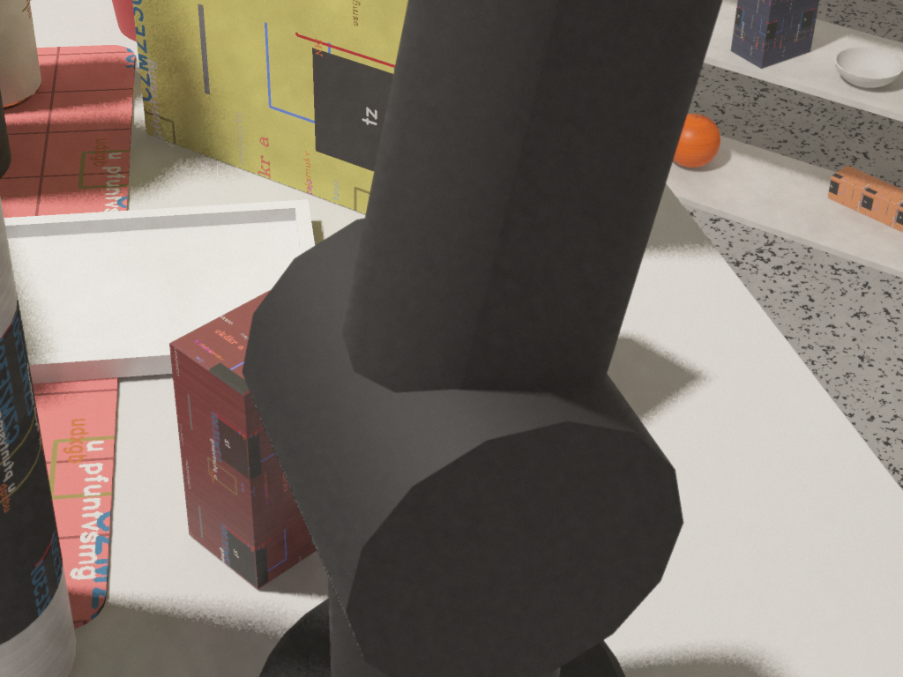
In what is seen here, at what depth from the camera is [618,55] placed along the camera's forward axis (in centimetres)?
35.3

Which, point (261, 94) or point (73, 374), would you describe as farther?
point (261, 94)

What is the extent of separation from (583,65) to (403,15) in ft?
1.26

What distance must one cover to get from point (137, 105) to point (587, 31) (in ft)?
1.89

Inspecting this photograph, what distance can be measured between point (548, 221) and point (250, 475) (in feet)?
0.74

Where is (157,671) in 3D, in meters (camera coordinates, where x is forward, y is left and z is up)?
(0.570, 0.103, -0.116)

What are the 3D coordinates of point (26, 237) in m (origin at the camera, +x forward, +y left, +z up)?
(0.773, 0.201, 0.048)

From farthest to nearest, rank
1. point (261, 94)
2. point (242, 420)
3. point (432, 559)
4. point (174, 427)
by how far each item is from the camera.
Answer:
1. point (261, 94)
2. point (174, 427)
3. point (242, 420)
4. point (432, 559)

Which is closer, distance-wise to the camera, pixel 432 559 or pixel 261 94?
pixel 432 559

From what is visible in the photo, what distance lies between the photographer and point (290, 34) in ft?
2.52

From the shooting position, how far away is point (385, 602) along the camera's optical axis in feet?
1.33

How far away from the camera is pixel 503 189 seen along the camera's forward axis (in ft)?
1.22

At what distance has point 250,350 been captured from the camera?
1.542ft

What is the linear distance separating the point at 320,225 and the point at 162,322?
109 millimetres

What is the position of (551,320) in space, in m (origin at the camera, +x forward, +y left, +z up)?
(0.391, -0.024, 0.004)

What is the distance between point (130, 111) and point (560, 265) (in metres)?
0.54

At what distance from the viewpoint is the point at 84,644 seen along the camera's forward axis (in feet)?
1.90

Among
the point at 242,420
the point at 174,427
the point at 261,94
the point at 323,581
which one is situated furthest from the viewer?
the point at 261,94

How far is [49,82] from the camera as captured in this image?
2.952 ft

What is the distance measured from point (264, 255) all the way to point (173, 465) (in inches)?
5.70

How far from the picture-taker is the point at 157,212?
780 millimetres

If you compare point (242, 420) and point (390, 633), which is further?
point (242, 420)

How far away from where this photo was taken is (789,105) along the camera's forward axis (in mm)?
2684
